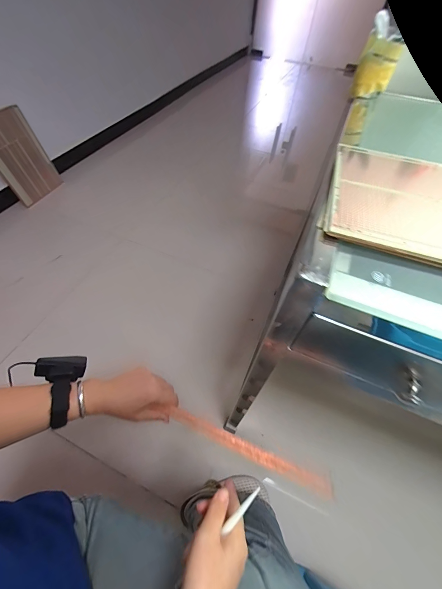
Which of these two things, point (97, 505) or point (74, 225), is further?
point (74, 225)

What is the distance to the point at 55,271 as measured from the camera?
119.2 centimetres

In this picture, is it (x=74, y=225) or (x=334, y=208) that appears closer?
(x=334, y=208)

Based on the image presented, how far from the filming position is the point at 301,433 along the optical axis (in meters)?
0.935

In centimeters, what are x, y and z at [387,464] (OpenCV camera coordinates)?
(49.5, 50.7, 82.6)

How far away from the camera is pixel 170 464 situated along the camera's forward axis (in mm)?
807

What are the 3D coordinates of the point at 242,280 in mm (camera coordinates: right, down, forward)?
(109, -77, 1402)

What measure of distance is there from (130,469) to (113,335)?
702 millimetres

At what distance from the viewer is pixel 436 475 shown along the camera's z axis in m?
0.762

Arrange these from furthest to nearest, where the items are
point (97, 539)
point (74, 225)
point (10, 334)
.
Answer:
point (74, 225)
point (10, 334)
point (97, 539)

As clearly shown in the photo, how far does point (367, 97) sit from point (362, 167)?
0.137 m

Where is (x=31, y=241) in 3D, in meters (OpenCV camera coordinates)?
(-0.937, -0.259, 1.251)

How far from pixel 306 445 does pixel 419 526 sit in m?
0.312

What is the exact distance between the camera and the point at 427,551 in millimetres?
691

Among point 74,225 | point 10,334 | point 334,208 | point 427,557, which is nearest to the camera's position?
point 334,208

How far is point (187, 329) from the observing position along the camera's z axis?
56.28 inches

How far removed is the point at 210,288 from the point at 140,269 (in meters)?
0.373

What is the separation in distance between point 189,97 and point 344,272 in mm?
2663

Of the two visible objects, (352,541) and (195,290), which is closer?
(352,541)

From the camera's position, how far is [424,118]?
530 millimetres

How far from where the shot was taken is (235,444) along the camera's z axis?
1.380ft

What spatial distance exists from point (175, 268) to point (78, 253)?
46.7cm

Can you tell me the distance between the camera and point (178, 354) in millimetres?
1449
